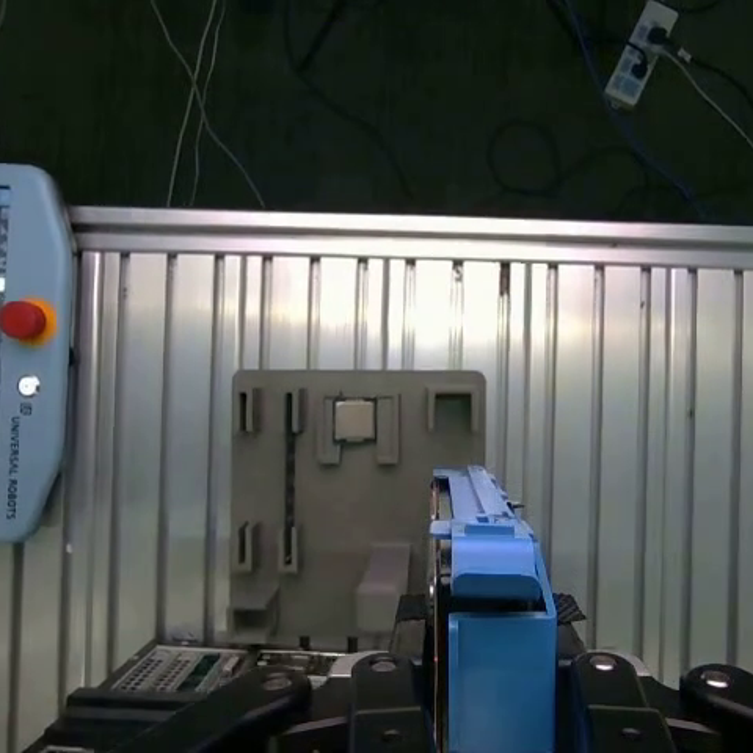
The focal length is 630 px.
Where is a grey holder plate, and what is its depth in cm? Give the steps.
Location: (342, 526)
Edges: (356, 371), (356, 637)
Size in the image = 637 - 371 = 266 px
Real size ≈ 21.8 cm
Depth = focal length × real size / size in the image = 630 × 21.8 / 266 = 51.6 cm
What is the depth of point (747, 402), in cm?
53.0
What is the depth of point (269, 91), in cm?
135.4
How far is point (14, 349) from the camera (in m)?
0.482
